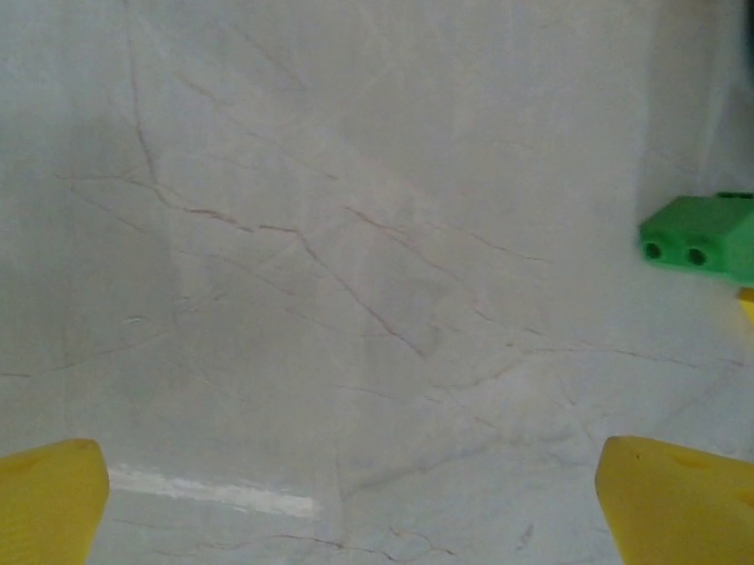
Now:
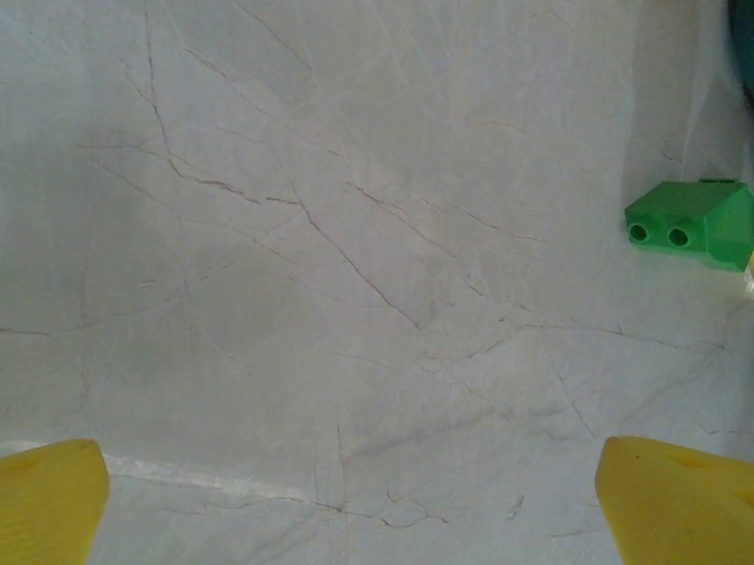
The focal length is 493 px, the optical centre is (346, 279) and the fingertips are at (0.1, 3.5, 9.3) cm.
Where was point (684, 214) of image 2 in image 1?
[702, 232]
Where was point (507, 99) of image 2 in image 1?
[514, 115]
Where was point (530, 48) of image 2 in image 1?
[539, 60]
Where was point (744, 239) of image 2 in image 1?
out of view
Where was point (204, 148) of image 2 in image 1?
[193, 175]
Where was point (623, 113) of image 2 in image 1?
[636, 126]
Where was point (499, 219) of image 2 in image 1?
[507, 240]
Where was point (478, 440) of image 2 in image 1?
[485, 469]
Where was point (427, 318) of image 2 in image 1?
[431, 345]
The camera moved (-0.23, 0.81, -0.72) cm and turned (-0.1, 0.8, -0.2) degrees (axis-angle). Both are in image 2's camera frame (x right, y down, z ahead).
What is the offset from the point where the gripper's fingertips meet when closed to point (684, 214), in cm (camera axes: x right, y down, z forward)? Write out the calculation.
In image 1: (702, 232)
Lens distortion: small
With the camera's turn undone = (702, 232) rotated by (0.1, -0.8, 0.2) degrees = (692, 233)
Shift in y = 233 − 214 = 19 px
Pixels from centre = 233 − 279 = -46 px
Depth = (focal length × move down − pixels from centre × move ahead) ÷ shift = (493 × 0.81 − (-46) × (-0.72)) ÷ 19 = (399.33 − 33.12) ÷ 19 = 366.21 ÷ 19 = 19.3 cm
Right of the camera ≈ 13.4 cm
Down from the camera ≈ -2.6 cm
Offset = (right, down, depth) − fingertips = (13.4, -2.6, 19.3) − (0.1, 3.5, 9.3) = (13.3, -6.1, 10.0) cm
Between the fingers? no
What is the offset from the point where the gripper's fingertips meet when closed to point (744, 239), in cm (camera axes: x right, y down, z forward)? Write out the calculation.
In image 1: out of view, so can't triangulate
Depth by eye ≈ 19.5 cm
Right of the camera ≈ 16.0 cm
Down from the camera ≈ -1.6 cm
Offset = (right, down, depth) − fingertips = (16.0, -1.6, 19.5) − (0.1, 3.5, 9.3) = (15.9, -5.1, 10.2) cm
Between the fingers? no
